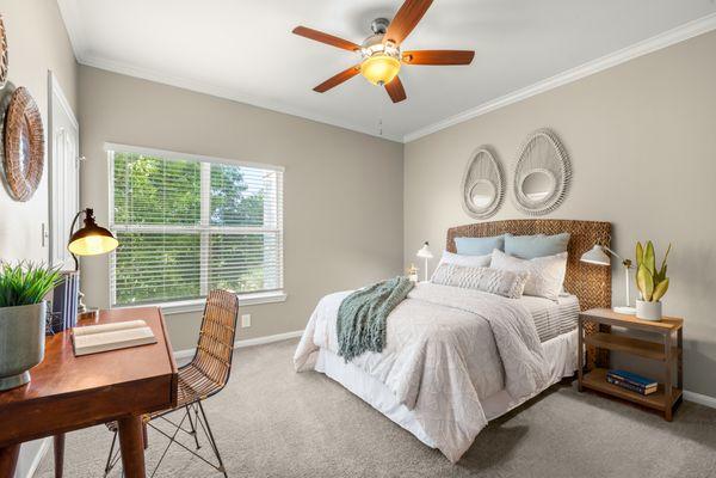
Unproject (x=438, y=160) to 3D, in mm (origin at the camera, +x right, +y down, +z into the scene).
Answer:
(1061, -1030, 4551)

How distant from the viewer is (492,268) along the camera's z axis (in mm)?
3166

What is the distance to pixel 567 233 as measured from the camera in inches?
125

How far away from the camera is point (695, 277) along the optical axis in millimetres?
2521

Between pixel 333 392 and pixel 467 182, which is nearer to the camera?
pixel 333 392

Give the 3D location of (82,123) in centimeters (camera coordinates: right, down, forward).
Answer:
(-232, -97, 292)

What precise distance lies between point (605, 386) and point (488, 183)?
2.22m

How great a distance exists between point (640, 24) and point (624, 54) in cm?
39

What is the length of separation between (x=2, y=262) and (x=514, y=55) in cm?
350

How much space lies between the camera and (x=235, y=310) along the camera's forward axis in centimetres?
174

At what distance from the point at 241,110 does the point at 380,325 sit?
2.79m

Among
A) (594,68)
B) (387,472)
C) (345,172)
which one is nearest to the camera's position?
(387,472)

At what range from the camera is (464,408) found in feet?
5.99

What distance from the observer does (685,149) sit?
101 inches

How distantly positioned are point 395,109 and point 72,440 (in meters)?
3.96

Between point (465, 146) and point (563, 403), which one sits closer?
point (563, 403)

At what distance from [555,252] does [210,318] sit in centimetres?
288

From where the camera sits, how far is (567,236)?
3119 millimetres

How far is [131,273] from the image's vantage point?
316 cm

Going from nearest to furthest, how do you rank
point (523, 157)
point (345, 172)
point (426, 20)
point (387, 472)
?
point (387, 472) → point (426, 20) → point (523, 157) → point (345, 172)

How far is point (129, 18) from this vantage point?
2.42m

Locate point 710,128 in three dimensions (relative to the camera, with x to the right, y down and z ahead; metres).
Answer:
(2.51, -0.78, 2.46)
